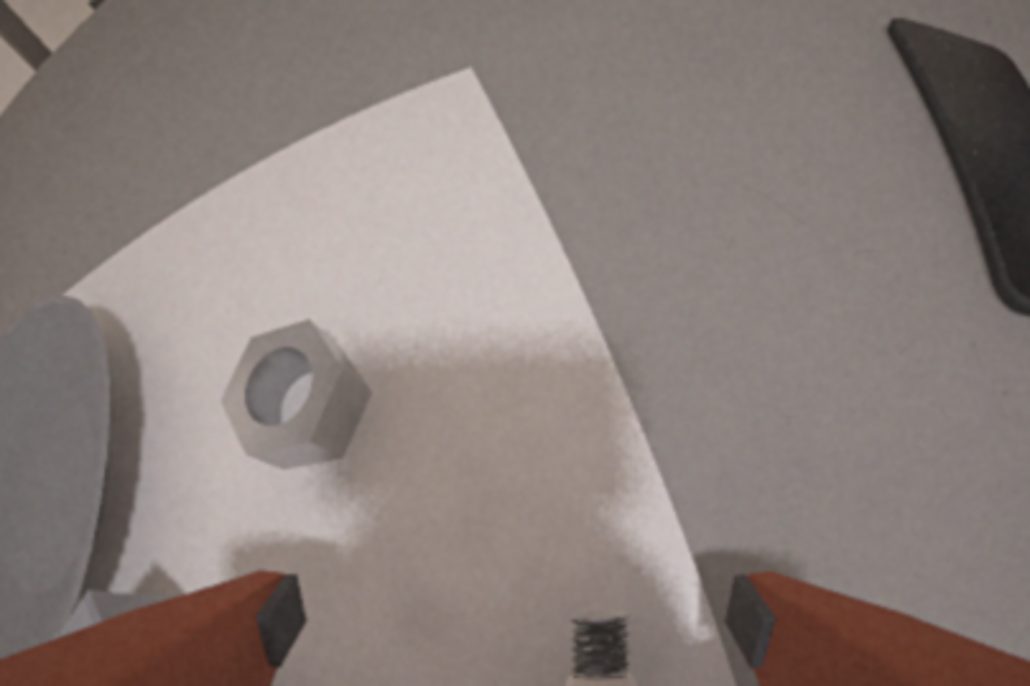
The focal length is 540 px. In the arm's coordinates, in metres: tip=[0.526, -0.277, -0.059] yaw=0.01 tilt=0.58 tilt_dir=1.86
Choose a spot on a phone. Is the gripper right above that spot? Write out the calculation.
Phone: pixel (1015, 182)
Spot straight below the gripper: (535, 602)
Error right in the picture ≈ 0.168 m
Error up in the picture ≈ 0.113 m
Picture right, in the arm's axes = (cos(yaw), sin(yaw)) = (cos(0.01), sin(0.01)) = (1.000, 0.010)
Picture up, in the arm's axes = (-sin(yaw), cos(yaw)) = (-0.010, 1.000)
Move = error right × picture right + error up × picture up = 0.168 × (1.000, 0.010) + 0.113 × (-0.010, 1.000) = (0.167, 0.115) m
New position = tip + move = (0.526, -0.277) + (0.167, 0.115) = (0.693, -0.162) m
Length of the move = √(0.167² + 0.115²) = 0.203 m
Lined up (within 0.02 m)? 0.203 ≥ 0.02, so no
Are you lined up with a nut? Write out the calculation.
Nut: pixel (268, 391)
Spot straight below the gripper: (535, 602)
Error right in the picture ≈ -0.069 m
Error up in the picture ≈ 0.052 m
Picture right, in the arm's axes = (cos(yaw), sin(yaw)) = (cos(0.01), sin(0.01)) = (1.000, 0.010)
Picture up, in the arm's axes = (-sin(yaw), cos(yaw)) = (-0.010, 1.000)
Move = error right × picture right + error up × picture up = -0.069 × (1.000, 0.010) + 0.052 × (-0.010, 1.000) = (-0.070, 0.051) m
New position = tip + move = (0.526, -0.277) + (-0.070, 0.051) = (0.456, -0.226) m
Length of the move = √((-0.070)² + 0.051²) = 0.087 m
Lined up (within 0.02 m)? 0.087 ≥ 0.02, so no
